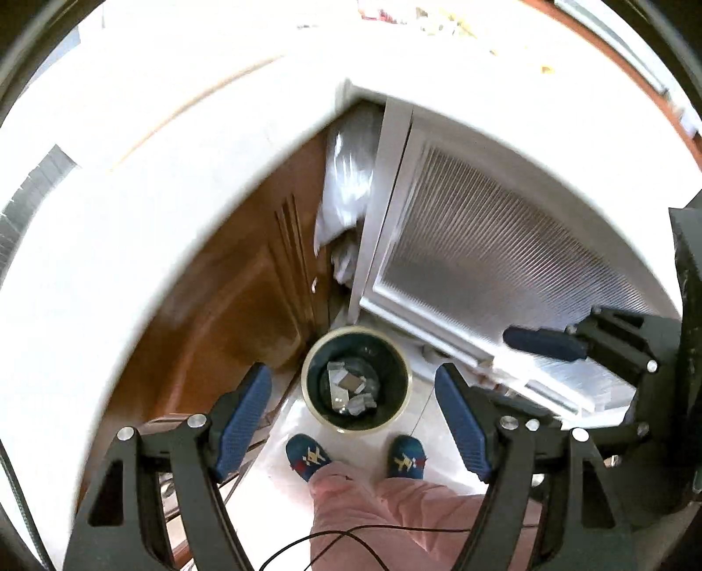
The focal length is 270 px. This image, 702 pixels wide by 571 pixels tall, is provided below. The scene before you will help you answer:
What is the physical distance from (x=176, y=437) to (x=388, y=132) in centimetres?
20.5

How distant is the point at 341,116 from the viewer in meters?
0.163

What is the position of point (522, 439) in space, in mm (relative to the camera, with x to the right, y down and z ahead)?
(52, 42, 60)

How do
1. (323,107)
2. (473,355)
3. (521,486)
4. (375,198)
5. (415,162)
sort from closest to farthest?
(521,486) → (323,107) → (415,162) → (375,198) → (473,355)

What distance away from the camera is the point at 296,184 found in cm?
19.2

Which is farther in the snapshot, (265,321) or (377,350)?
(377,350)

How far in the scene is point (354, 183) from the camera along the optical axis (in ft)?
0.692

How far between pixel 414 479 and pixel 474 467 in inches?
26.79

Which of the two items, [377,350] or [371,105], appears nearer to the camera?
[371,105]

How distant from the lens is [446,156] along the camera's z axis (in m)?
0.163

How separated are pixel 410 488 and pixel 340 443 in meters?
0.248

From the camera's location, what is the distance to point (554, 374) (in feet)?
1.056

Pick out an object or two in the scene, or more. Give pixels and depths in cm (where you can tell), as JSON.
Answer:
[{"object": "brown wooden cabinet door", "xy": [228, 316], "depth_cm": 20.3}, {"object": "round dark bin", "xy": [356, 380], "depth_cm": 70.5}, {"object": "white worktop", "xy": [176, 131], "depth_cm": 8.6}, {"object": "light floor", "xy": [364, 448], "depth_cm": 70.0}, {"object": "white ribbed-glass door", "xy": [495, 260]}]

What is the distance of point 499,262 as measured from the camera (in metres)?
0.231

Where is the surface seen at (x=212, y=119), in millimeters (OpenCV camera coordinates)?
(-60, -78, 89)

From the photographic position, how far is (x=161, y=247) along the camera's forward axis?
0.285ft

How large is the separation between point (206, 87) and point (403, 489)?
0.771 m

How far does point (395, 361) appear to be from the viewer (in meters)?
0.599
